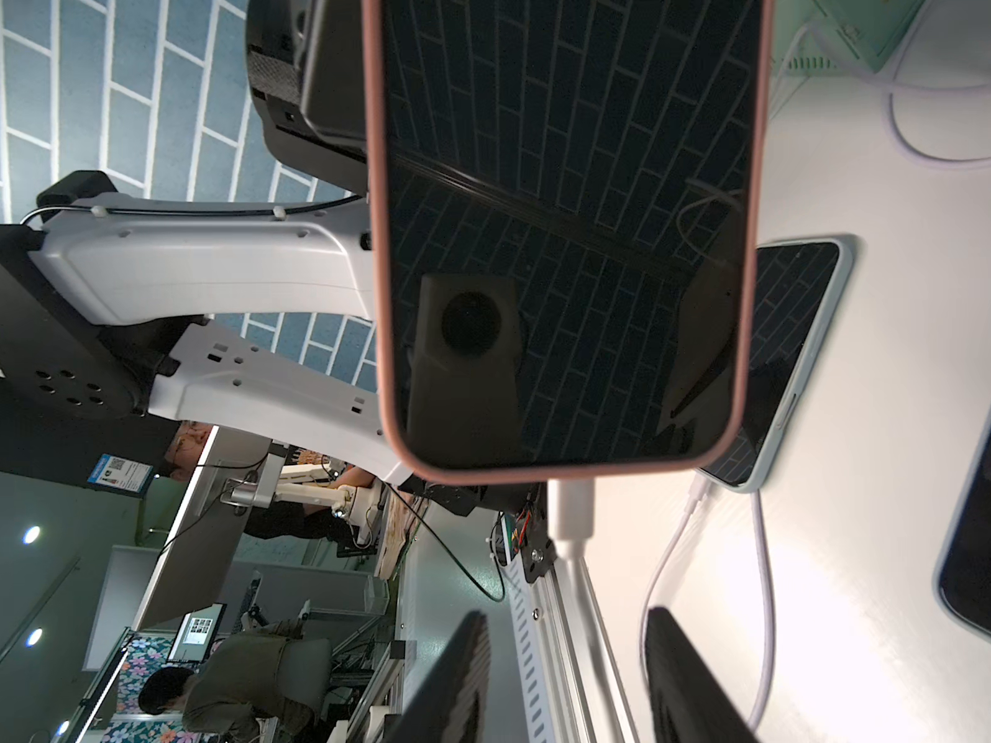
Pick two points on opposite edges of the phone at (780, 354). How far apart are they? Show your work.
Physical span ≈ 14.9 cm
Edges: (746, 491), (809, 239)
Span in pixels = sqrt((809 - 746)^2 + (491 - 239)^2) = 260 px
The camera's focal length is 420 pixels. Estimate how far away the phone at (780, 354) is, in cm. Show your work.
Distance = focal length * physical span / span in pixels = 420 * 14.9 / 260 = 24.1 cm
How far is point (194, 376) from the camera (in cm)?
28.1
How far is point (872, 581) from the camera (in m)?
0.188
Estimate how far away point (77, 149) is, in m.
0.455
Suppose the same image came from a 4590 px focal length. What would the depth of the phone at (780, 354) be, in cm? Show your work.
Distance = focal length * physical span / span in pixels = 4590 * 14.9 / 260 = 263.0 cm
